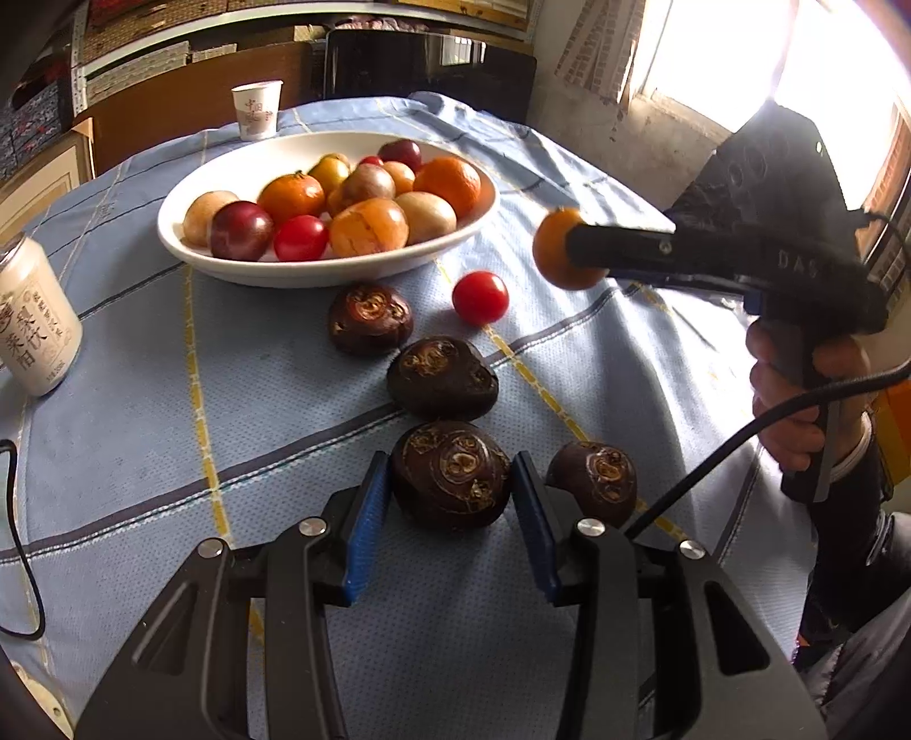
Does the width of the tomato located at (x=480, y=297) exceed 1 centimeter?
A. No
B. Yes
B
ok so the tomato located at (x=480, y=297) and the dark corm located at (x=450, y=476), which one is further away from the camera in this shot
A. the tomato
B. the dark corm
A
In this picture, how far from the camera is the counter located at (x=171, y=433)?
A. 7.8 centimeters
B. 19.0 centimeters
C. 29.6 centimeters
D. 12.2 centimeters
D
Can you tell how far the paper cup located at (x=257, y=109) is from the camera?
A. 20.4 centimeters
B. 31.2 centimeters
B
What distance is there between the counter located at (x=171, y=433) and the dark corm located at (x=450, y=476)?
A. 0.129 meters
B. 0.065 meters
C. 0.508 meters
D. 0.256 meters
A
